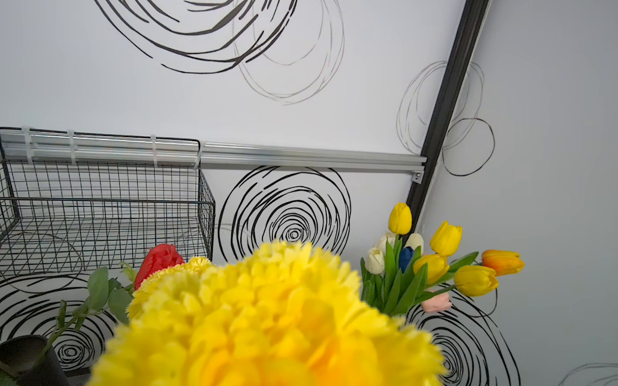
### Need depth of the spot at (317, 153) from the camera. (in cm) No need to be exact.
60 cm.

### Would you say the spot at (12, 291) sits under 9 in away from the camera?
No.

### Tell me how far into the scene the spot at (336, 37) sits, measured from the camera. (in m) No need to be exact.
0.57 m.

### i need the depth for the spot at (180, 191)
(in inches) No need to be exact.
20 in.

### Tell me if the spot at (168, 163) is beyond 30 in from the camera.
No.

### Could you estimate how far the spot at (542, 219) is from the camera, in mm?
541 mm.

